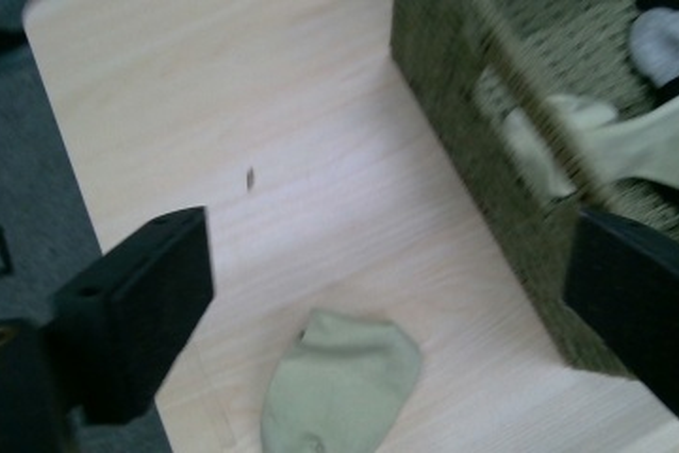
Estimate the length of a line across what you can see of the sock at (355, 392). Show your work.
Physical size ≈ 8.0 cm
Edge pixels: (275, 377), (402, 402)
Apparent size = √((402 − 275)² + (402 − 377)²) = 129 px
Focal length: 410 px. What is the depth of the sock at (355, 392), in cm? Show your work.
Distance = focal length × physical size ÷ apparent size = 410 × 8.0 ÷ 129 = 25.4 cm
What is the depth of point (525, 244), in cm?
24.2
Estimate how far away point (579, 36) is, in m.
0.311
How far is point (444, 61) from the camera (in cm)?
23.8
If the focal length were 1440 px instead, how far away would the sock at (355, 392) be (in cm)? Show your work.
Distance = focal length × physical size ÷ apparent size = 1440 × 8.0 ÷ 129 = 89.3 cm
